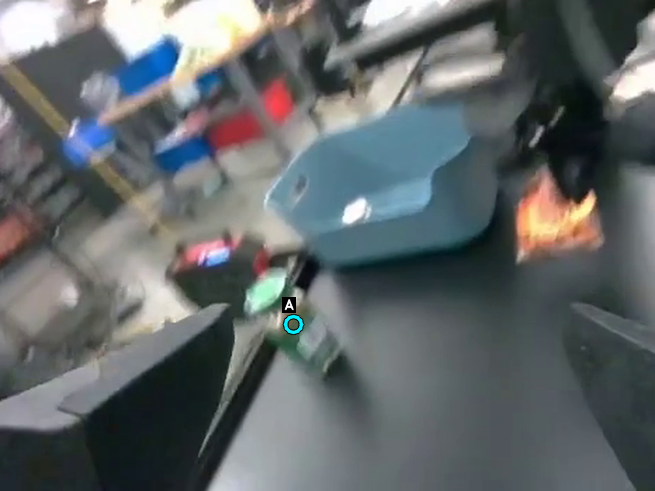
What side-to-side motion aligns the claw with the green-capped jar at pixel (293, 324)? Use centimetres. Probably 7.5 cm to the left.
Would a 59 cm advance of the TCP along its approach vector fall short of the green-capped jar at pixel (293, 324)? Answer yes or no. no
